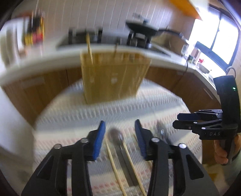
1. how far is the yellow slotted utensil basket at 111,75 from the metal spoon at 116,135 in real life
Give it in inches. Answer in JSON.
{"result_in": 6.0}
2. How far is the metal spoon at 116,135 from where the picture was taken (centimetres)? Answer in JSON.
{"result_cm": 22.7}
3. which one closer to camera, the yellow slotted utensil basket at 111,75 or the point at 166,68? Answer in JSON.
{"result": "yellow slotted utensil basket at 111,75"}
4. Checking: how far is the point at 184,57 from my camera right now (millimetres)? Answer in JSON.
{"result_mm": 864}
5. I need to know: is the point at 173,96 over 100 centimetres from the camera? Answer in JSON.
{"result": false}
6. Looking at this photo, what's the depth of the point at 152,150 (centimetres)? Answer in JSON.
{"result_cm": 7.1}
